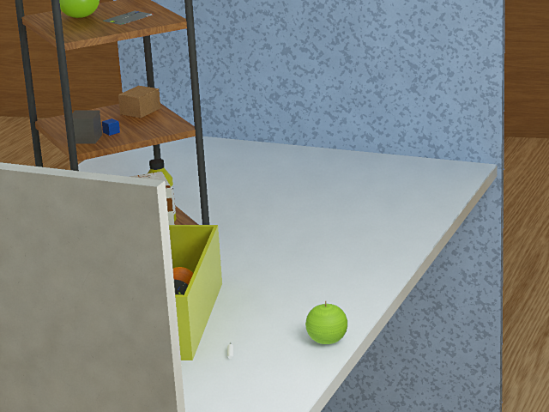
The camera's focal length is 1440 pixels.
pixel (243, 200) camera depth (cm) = 308
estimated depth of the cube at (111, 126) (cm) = 281
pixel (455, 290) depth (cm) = 336
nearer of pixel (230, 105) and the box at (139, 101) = box at (139, 101)
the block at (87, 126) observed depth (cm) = 277
